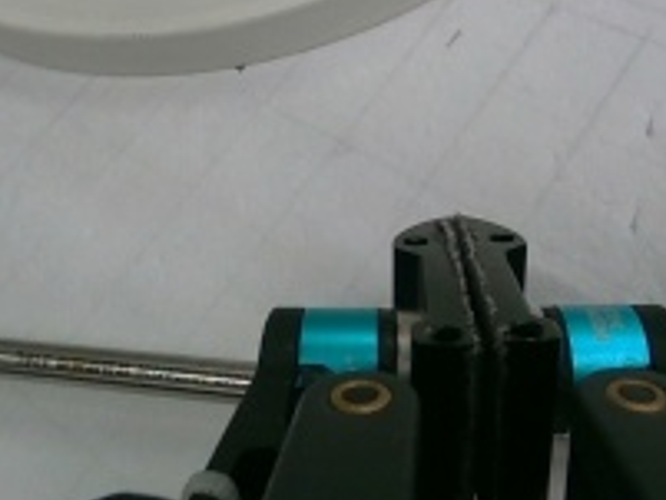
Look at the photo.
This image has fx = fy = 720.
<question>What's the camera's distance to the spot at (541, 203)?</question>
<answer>~12.4 centimetres</answer>
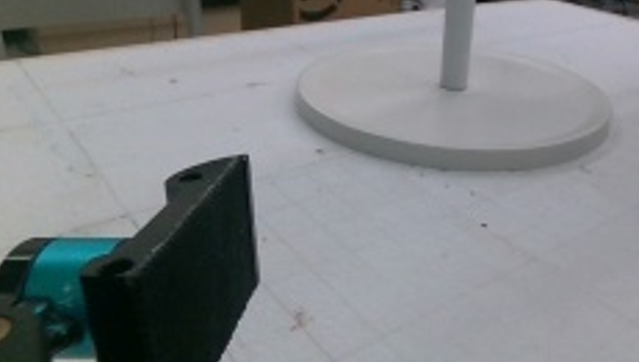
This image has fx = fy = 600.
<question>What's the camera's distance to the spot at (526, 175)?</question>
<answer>~31.1 centimetres</answer>
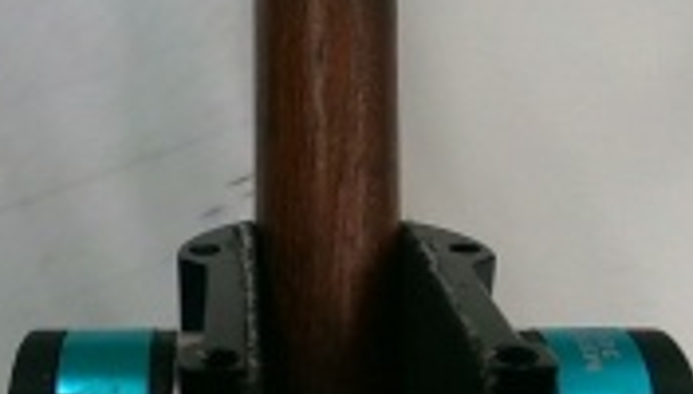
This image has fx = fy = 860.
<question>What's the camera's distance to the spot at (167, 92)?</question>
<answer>~15.8 centimetres</answer>
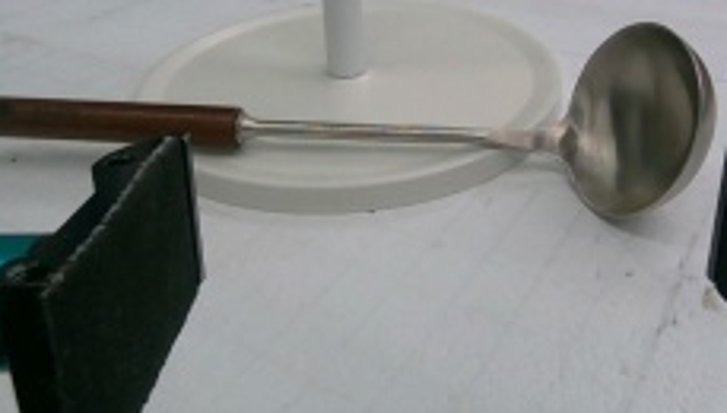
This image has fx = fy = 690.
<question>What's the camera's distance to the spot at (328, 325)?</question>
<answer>~21.7 centimetres</answer>
